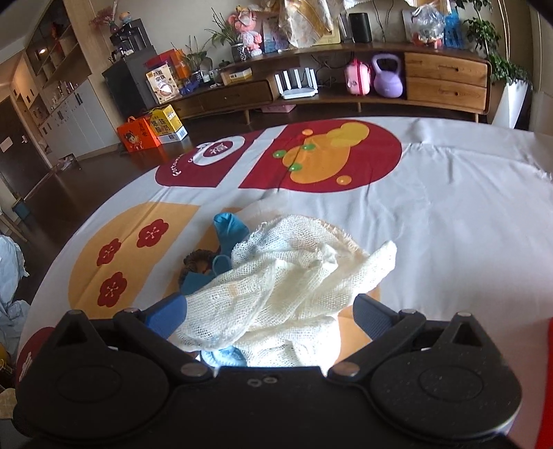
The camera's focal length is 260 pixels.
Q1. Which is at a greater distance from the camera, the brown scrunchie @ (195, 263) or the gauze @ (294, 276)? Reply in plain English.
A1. Of the pair the brown scrunchie @ (195, 263) and the gauze @ (294, 276), the one farther out is the brown scrunchie.

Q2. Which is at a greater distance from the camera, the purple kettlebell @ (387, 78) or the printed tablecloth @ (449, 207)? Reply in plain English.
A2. Of the pair the purple kettlebell @ (387, 78) and the printed tablecloth @ (449, 207), the one farther out is the purple kettlebell.

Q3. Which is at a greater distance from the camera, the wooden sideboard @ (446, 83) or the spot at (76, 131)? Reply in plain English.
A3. Of the pair the wooden sideboard @ (446, 83) and the spot at (76, 131), the one farther out is the spot at (76, 131).

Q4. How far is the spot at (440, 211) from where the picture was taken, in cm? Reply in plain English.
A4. The depth of the spot at (440, 211) is 23.8 centimeters.

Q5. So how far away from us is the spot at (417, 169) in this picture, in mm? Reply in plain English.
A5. In camera coordinates, the spot at (417, 169) has a depth of 292 millimeters.

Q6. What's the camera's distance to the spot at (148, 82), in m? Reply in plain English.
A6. Looking through the camera, the spot at (148, 82) is about 1.723 meters away.

